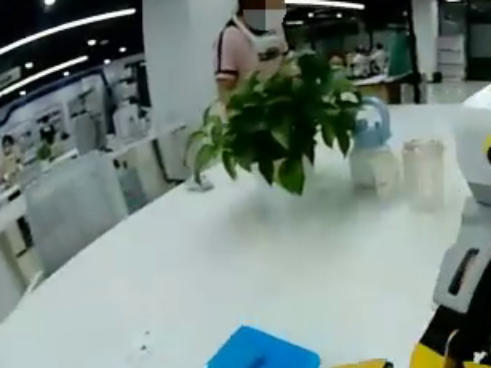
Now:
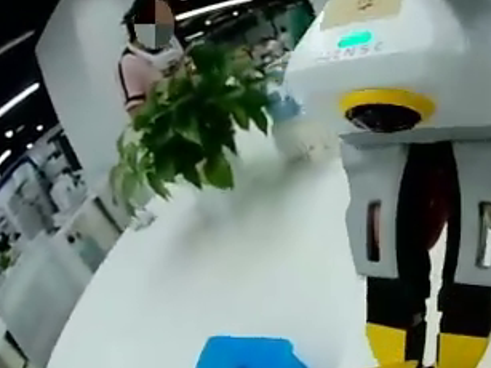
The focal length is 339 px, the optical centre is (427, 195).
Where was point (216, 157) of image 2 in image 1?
[295, 163]
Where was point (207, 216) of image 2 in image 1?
[263, 207]
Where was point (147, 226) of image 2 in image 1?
[202, 192]
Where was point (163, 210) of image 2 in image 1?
[222, 183]
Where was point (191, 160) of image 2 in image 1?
[270, 156]
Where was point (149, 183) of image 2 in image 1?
[223, 160]
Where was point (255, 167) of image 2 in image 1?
[324, 178]
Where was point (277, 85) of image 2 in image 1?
[365, 112]
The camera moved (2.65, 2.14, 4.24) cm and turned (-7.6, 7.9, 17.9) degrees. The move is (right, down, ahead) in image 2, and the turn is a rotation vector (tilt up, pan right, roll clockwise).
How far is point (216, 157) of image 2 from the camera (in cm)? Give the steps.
Match in image 1: (295, 163)
Lens distortion: too large to triangulate
Depth ≈ 52.1 cm
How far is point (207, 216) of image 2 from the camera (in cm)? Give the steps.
Match in image 1: (263, 207)
Lens distortion: too large to triangulate
Depth ≈ 63.5 cm
